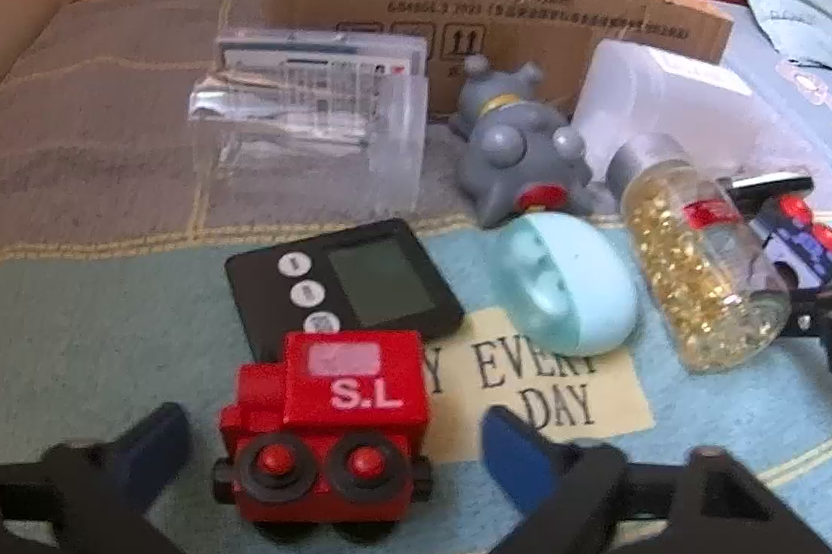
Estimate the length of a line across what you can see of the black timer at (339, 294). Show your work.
Actual size ≈ 7.0 cm
Edges: (238, 317), (440, 273)
Size in the image = sqrt((440 - 238)^2 + (317 - 273)^2) = 207 px
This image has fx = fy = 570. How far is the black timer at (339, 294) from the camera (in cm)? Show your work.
Distance from the camera = focal length * actual size / size in the image = 570 * 7.0 / 207 = 19.3 cm
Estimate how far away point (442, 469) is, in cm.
15.1
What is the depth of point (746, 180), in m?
0.207
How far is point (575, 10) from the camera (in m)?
0.224
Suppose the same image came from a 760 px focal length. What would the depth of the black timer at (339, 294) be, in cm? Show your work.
Distance from the camera = focal length * actual size / size in the image = 760 * 7.0 / 207 = 25.7 cm
